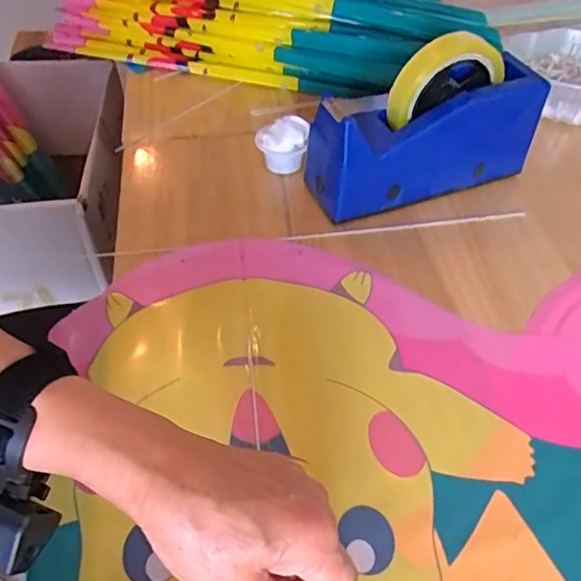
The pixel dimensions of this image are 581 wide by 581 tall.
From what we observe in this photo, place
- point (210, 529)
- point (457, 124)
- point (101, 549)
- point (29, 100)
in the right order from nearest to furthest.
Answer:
point (210, 529) < point (101, 549) < point (457, 124) < point (29, 100)

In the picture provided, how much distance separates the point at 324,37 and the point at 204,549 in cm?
56.7

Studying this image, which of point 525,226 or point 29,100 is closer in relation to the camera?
point 525,226

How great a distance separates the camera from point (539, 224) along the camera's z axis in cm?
49.1

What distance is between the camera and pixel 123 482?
23.7 cm

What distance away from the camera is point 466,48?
0.426m

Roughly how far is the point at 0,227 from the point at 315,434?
51.2cm

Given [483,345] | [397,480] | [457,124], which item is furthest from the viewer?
[457,124]

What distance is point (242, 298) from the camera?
420 millimetres

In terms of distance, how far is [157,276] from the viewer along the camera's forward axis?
0.441 meters

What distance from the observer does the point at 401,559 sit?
0.993 ft

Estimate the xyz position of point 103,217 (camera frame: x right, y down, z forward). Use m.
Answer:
(-0.251, -0.097, 0.728)

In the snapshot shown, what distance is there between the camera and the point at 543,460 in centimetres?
34.5

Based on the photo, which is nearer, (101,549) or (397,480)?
(101,549)

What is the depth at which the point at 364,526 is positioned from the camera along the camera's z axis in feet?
1.035

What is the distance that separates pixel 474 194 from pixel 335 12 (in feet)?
0.923

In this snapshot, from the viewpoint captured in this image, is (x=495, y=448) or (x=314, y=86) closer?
(x=495, y=448)

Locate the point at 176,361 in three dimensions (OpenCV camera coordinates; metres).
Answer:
(-0.081, 0.050, 0.386)

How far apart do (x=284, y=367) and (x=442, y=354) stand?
0.379 feet

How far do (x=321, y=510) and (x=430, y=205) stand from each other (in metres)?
0.331

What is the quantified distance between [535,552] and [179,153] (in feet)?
1.543

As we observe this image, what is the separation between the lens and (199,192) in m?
0.535

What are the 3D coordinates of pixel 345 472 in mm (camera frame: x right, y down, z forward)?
(34, 113, 338)
